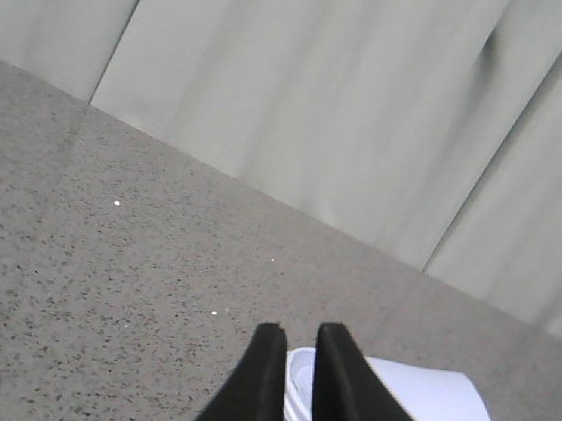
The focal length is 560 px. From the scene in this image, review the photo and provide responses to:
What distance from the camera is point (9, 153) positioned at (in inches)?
17.69

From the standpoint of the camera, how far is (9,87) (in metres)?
0.56

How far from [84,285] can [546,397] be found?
463 millimetres

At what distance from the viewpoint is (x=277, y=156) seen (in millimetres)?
661

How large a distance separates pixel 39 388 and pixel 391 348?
299mm

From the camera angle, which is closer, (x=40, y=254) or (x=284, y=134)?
(x=40, y=254)

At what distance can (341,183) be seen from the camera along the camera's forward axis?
26.32 inches

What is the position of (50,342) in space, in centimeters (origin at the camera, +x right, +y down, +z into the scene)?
(-11.9, 6.8, 29.8)

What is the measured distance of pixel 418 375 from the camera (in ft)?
1.17

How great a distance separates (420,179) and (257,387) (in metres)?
0.60

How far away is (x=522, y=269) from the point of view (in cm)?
71.9

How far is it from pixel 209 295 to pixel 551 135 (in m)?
0.45

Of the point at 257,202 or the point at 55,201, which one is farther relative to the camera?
the point at 257,202

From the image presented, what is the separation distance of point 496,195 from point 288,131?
0.26 m

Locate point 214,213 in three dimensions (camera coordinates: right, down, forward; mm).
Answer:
(-64, 3, 541)

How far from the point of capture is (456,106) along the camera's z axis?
628mm

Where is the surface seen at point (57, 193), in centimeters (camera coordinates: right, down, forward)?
(-16.8, -1.3, 43.2)

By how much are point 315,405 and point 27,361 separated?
220mm

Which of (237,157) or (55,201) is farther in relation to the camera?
(237,157)

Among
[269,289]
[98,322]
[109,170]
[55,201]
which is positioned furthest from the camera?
[109,170]

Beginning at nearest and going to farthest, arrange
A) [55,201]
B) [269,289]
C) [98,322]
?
[98,322], [55,201], [269,289]

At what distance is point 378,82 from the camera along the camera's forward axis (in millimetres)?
623

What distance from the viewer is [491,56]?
0.61 m
